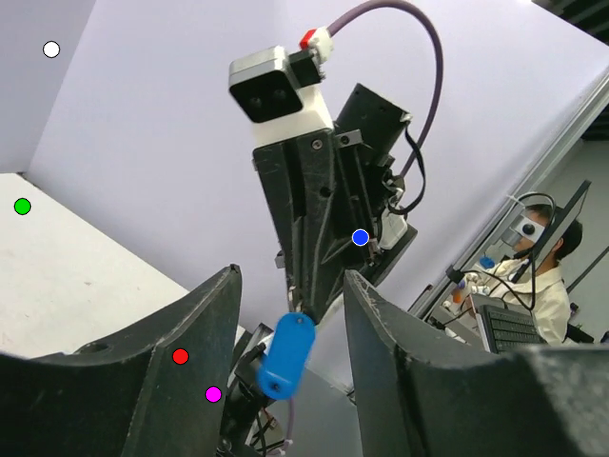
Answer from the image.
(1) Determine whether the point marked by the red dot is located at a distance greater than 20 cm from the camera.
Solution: no
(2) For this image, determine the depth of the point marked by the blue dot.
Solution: 26.0 cm
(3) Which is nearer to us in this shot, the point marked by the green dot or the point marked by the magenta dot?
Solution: the point marked by the magenta dot
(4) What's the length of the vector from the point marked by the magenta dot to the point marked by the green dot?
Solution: 94.7 cm
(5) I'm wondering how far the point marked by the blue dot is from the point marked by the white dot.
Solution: 92.8 cm
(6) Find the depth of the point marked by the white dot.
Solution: 83.0 cm
